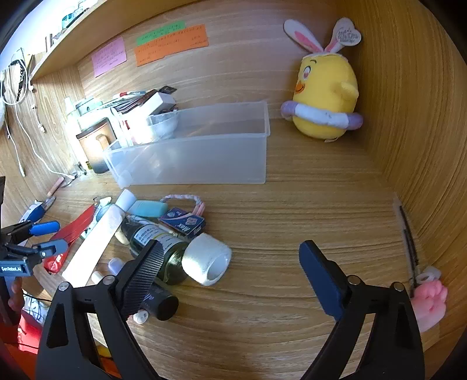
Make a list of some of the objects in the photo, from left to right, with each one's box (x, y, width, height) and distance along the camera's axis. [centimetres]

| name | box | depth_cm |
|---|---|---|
| white tube | [62, 189, 75, 99] | 15.5 |
| brown mug | [76, 118, 40, 56] | 29.4 |
| clear plastic bin | [104, 101, 166, 87] | 20.3 |
| black cylindrical bottle | [121, 215, 67, 70] | 14.8 |
| teal eraser | [128, 200, 40, 18] | 20.6 |
| black cylindrical bottle | [141, 278, 38, 43] | 11.0 |
| dark blue small box | [159, 208, 47, 31] | 17.7 |
| white tape roll | [182, 233, 50, 53] | 12.6 |
| yellow chick plush toy | [281, 18, 82, 123] | 23.7 |

